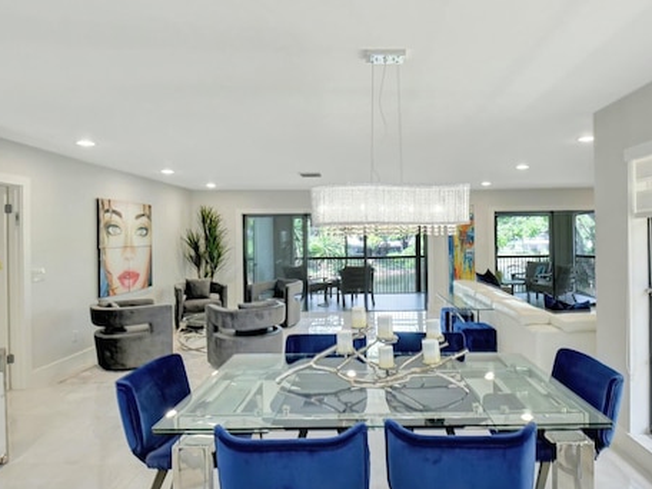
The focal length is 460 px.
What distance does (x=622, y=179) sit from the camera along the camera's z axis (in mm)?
2873

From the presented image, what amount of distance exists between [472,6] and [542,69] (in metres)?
0.86

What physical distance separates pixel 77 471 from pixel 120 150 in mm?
3008

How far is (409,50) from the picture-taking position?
2233mm

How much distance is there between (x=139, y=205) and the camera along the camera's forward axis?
6.61 m

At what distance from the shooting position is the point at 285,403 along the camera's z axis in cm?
232

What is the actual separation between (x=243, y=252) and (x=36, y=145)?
4290 millimetres

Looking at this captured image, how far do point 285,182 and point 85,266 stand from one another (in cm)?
301

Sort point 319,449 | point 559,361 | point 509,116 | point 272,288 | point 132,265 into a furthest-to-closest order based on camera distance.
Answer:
point 272,288
point 132,265
point 509,116
point 559,361
point 319,449

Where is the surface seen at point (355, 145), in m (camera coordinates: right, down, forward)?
(0.29, -0.95, 4.42)

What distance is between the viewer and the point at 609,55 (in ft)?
7.23

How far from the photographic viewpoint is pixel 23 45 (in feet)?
7.61

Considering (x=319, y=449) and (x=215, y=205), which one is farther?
(x=215, y=205)

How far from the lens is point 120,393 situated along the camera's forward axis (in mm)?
2231

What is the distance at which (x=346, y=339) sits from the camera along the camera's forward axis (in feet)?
9.11

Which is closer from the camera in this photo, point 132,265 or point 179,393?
point 179,393

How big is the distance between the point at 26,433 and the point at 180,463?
236cm

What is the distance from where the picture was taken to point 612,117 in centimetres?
300

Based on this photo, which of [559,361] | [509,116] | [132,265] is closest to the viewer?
[559,361]

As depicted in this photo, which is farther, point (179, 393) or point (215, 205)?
point (215, 205)

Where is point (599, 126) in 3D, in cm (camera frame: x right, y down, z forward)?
(199, -85, 318)

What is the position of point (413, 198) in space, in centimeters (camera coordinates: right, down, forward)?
(59, -31, 303)

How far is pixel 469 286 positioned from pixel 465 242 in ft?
8.43
